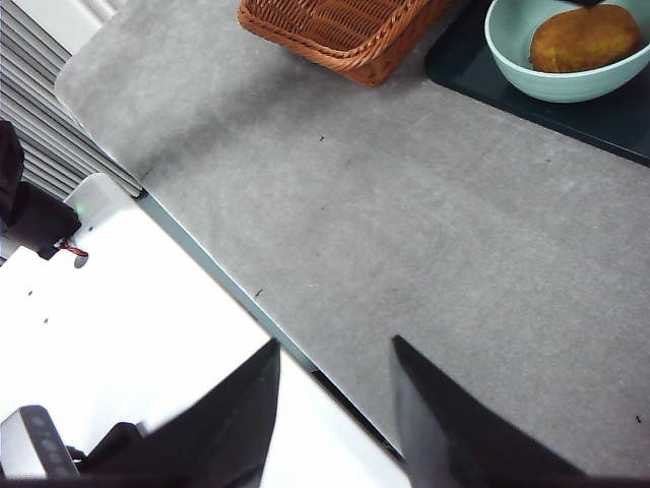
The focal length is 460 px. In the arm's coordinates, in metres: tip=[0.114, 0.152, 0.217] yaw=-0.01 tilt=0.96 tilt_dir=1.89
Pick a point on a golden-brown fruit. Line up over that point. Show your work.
Golden-brown fruit: at (581, 40)
Where the gripper would land: (466, 438)
Error right in the picture ≈ 0.120 m
Error up in the picture ≈ 0.242 m
Picture right, in the arm's axes = (cos(yaw), sin(yaw)) = (cos(-0.01), sin(-0.01)) = (1.000, -0.010)
Picture up, in the arm's axes = (-sin(yaw), cos(yaw)) = (0.010, 1.000)
Move = error right × picture right + error up × picture up = 0.120 × (1.000, -0.010) + 0.242 × (0.010, 1.000) = (0.122, 0.241) m
New position = tip + move = (0.114, 0.152) + (0.122, 0.241) = (0.236, 0.393) m
Length of the move = √(0.122² + 0.241²) = 0.270 m
Lined up already (within 0.02 m)? 0.270 ≥ 0.02, so no
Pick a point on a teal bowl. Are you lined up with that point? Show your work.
Teal bowl: at (513, 20)
Where the gripper would land: (466, 438)
Error right in the picture ≈ 0.083 m
Error up in the picture ≈ 0.290 m
Picture right, in the arm's axes = (cos(yaw), sin(yaw)) = (cos(-0.01), sin(-0.01)) = (1.000, -0.010)
Picture up, in the arm's axes = (-sin(yaw), cos(yaw)) = (0.010, 1.000)
Move = error right × picture right + error up × picture up = 0.083 × (1.000, -0.010) + 0.290 × (0.010, 1.000) = (0.086, 0.289) m
New position = tip + move = (0.114, 0.152) + (0.086, 0.289) = (0.200, 0.441) m
Length of the move = √(0.086² + 0.289²) = 0.302 m
Lined up (within 0.02 m)? 0.302 ≥ 0.02, so no
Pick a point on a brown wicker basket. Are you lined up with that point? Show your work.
Brown wicker basket: at (348, 40)
Where the gripper would land: (466, 438)
Error right in the picture ≈ -0.062 m
Error up in the picture ≈ 0.371 m
Picture right, in the arm's axes = (cos(yaw), sin(yaw)) = (cos(-0.01), sin(-0.01)) = (1.000, -0.010)
Picture up, in the arm's axes = (-sin(yaw), cos(yaw)) = (0.010, 1.000)
Move = error right × picture right + error up × picture up = -0.062 × (1.000, -0.010) + 0.371 × (0.010, 1.000) = (-0.058, 0.372) m
New position = tip + move = (0.114, 0.152) + (-0.058, 0.372) = (0.056, 0.524) m
Length of the move = √((-0.058)² + 0.372²) = 0.376 m
Lined up (within 0.02 m)? 0.376 ≥ 0.02, so no
